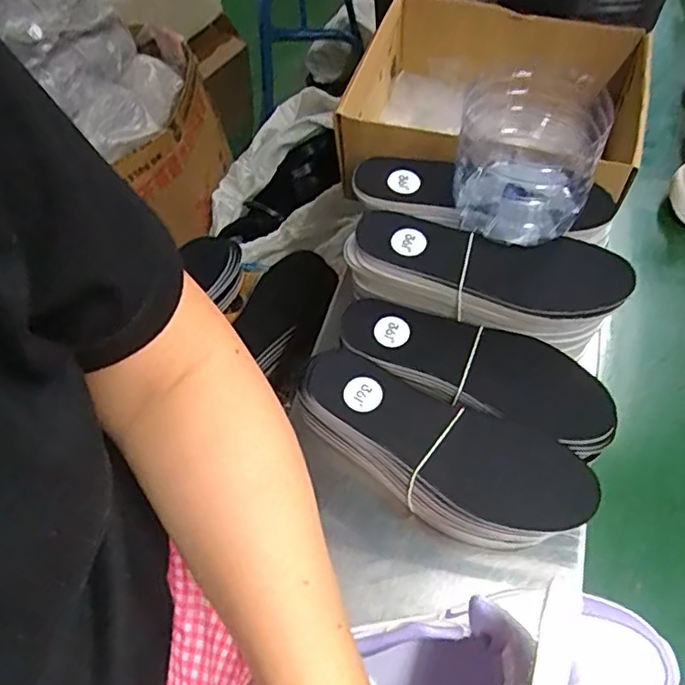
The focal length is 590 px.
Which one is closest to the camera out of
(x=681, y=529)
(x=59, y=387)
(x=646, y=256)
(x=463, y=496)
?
(x=59, y=387)

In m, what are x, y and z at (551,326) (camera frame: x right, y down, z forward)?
(0.158, -0.012, 0.437)

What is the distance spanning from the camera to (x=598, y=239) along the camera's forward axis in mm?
467

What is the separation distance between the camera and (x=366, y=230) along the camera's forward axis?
18.98 inches

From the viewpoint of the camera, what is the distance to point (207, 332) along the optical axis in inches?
10.89

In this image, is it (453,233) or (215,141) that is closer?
(453,233)

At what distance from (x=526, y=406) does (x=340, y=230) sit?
0.79 m

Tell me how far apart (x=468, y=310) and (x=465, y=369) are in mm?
47

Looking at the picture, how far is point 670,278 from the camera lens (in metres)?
0.59

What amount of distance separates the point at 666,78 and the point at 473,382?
55.7 cm

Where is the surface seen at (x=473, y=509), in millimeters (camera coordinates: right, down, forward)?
(85, 108, 377)

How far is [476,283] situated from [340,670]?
286mm

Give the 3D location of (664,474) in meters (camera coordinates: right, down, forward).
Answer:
(0.262, 0.107, 0.464)

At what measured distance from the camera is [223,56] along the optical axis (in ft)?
5.33

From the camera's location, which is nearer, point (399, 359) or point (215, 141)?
point (399, 359)

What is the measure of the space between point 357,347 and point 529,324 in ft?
0.43

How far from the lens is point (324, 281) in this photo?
0.72 meters

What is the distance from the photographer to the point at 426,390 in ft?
1.44

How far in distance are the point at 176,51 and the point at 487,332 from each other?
3.711ft

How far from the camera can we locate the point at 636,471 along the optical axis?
472mm

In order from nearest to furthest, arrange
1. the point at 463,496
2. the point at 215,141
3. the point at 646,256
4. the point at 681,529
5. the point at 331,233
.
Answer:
the point at 463,496
the point at 681,529
the point at 646,256
the point at 331,233
the point at 215,141

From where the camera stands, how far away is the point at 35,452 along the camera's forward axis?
17.2 centimetres
